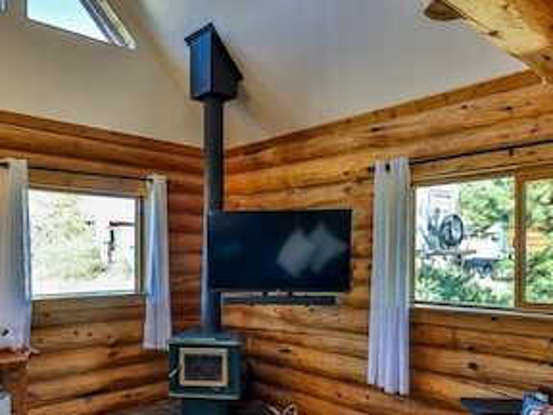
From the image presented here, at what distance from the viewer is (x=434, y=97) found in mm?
3773

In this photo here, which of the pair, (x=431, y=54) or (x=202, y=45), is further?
(x=202, y=45)

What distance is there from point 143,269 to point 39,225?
3.50 ft

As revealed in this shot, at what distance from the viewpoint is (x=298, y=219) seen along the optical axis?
161 inches

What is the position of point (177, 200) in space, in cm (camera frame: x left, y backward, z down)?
(104, -499, -5)

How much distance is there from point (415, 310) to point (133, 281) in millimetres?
2575

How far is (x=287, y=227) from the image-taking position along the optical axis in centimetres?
410

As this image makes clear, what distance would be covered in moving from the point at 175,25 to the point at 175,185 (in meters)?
1.43

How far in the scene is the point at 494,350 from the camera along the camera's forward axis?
10.9 feet

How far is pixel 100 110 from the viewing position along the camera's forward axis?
4.39m

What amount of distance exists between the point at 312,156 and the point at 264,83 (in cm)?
76

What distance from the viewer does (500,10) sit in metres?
2.40

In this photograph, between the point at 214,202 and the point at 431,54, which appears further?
the point at 214,202

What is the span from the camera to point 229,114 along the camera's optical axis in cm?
499

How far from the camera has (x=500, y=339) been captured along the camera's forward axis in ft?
10.9

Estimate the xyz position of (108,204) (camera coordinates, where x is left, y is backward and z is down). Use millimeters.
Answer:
(1591, -4468, -14)

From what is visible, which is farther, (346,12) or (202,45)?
(202,45)

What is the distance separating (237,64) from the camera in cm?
452

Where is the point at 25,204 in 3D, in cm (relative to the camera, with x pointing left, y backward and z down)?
(198, -367, -2)

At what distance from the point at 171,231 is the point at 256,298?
1.30 meters

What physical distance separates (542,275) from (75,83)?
3838 millimetres
